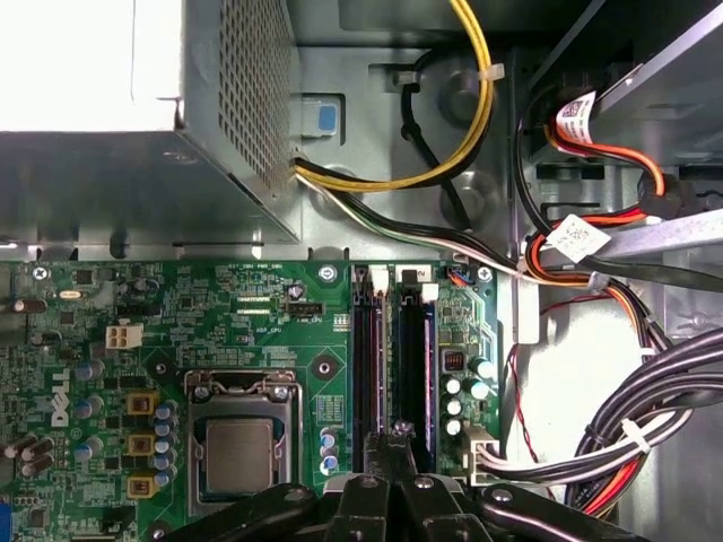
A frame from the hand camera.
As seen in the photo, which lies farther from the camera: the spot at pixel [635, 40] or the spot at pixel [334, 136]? I think the spot at pixel [334, 136].
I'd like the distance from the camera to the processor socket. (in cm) Approximately 19.8 cm.
